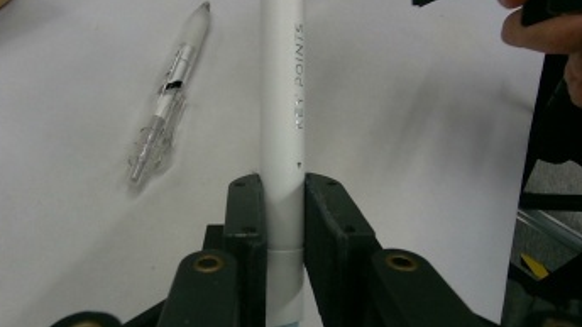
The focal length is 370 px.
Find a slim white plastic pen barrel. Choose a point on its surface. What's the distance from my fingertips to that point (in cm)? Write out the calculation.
Where the fingertips would meet: at (283, 204), depth ≈ 11.4 cm
Slim white plastic pen barrel: at (283, 26), depth ≈ 8.6 cm
Forward = object depth − fingertip depth = 8.6 − 11.4 = -2.8 cm
Right of the fingertips ≈ -0.2 cm
Down from the fingertips ≈ -4.3 cm
Straight-line distance = √(forward² + right² + down²) = √((-2.8)² + (-0.2)² + (-4.3)²) = 5.1 cm
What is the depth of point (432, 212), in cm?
20.2
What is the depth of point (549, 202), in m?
1.07
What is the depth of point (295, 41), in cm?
8.6
